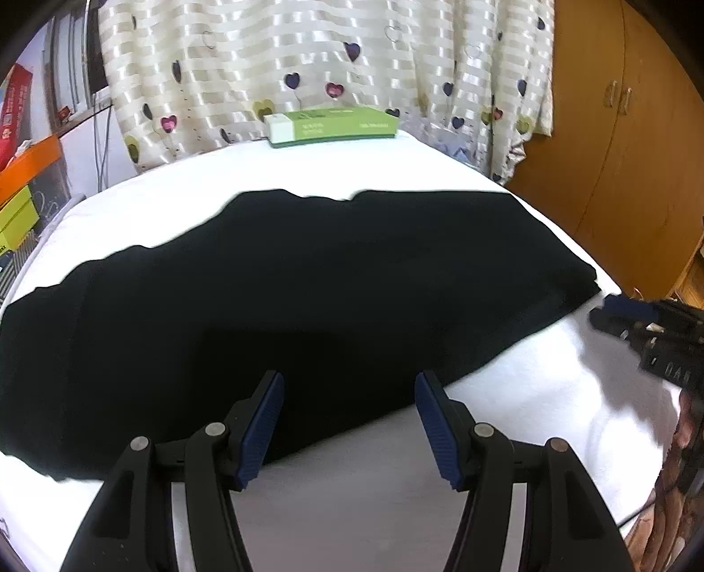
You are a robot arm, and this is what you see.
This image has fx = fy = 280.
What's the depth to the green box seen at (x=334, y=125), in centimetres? 42.3 cm
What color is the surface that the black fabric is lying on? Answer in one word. White
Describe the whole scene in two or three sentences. A large piece of black fabric is spread out on a white surface, with gripper fingers in the foreground and another gripper reaching in from the right. Behind it are a green and white box, a patterned pale curtain and a wooden cupboard. Some colorful boxes are visible at the left edge.
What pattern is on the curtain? Hearts and pale stripes
